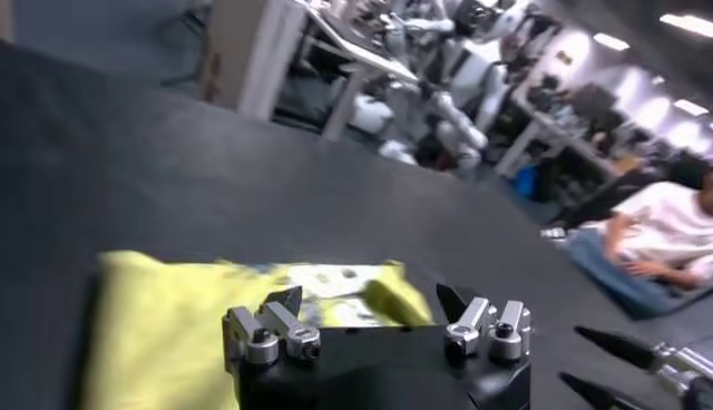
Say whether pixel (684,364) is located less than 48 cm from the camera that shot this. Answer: yep
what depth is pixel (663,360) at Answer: Pixel (663,360) appears at a camera distance of 32.6 cm.
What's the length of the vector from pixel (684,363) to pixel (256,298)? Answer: Measured in 3D, the distance from pixel (684,363) to pixel (256,298) is 37.4 cm.
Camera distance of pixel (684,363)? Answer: The picture puts pixel (684,363) at a depth of 31.5 cm.
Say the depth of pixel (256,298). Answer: Looking through the camera, pixel (256,298) is about 31.2 cm away.
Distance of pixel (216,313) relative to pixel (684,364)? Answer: A string stretched from pixel (684,364) to pixel (216,313) would measure 39.8 cm.
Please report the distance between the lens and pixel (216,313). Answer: Relative to the camera, pixel (216,313) sits at a depth of 28.5 cm.
